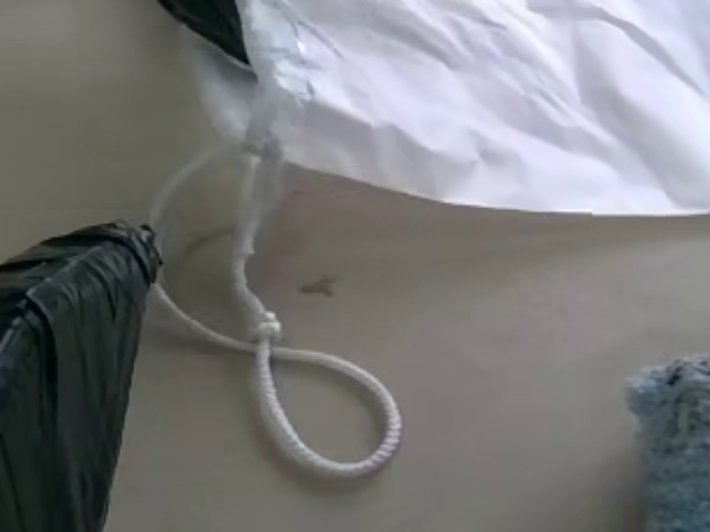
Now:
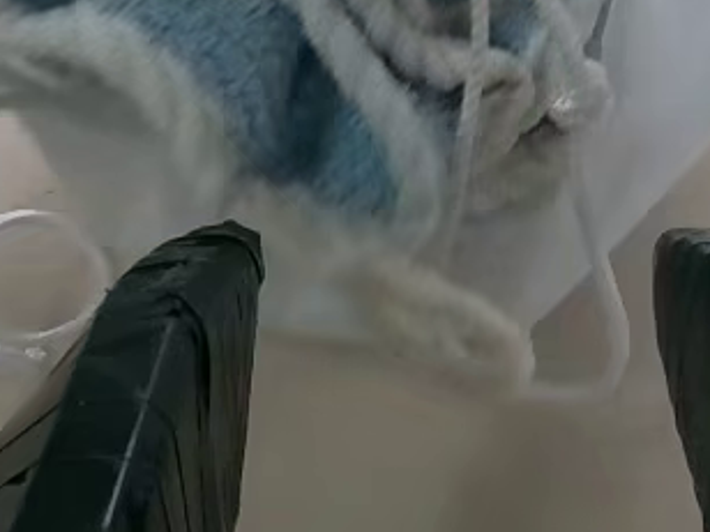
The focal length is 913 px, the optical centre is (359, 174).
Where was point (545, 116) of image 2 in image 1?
moved
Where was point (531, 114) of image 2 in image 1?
moved
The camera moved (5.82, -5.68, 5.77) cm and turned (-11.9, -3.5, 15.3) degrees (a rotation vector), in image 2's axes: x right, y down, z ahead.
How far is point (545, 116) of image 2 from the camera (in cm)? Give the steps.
In image 1: it moved, so can't triangulate
Depth by eye ~ 12.1 cm
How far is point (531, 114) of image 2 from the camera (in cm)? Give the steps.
In image 1: it moved, so can't triangulate
Depth by eye ~ 11.8 cm
